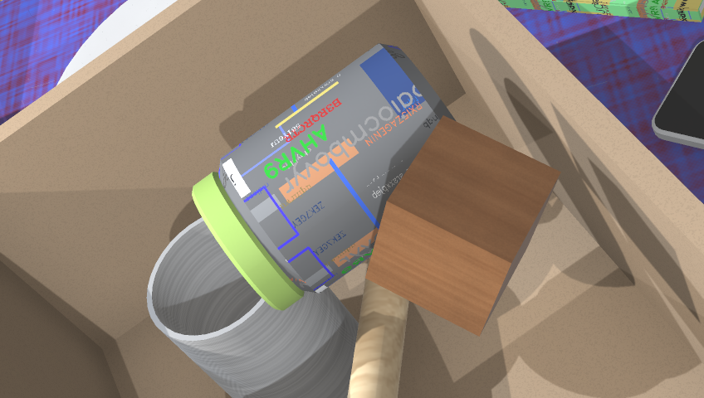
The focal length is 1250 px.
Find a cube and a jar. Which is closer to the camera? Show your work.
Cube: pixel (460, 224), depth ≈ 47.5 cm
Jar: pixel (320, 177), depth ≈ 53.9 cm
Comparison: 47.5 < 53.9
Answer: cube
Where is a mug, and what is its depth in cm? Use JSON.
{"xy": [256, 342], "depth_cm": 61.2}
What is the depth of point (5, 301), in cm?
66.4
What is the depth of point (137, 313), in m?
0.769
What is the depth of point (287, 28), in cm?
68.6
